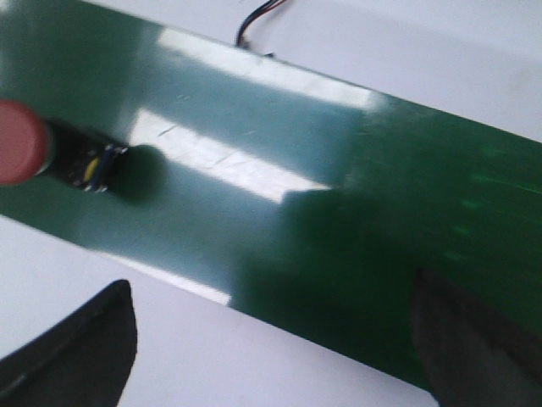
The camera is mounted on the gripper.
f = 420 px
Tell me whether the red button located at 23,131 is left or right of the end effector.
=> My answer: left.
Does the TCP fall short of the red button located at 23,131 after 6 cm along its heading?
=> Yep.
In the camera on the hand, the red button located at 23,131 is how much up or down from the gripper center line? No need to be exact.
=> You need 3 cm up.
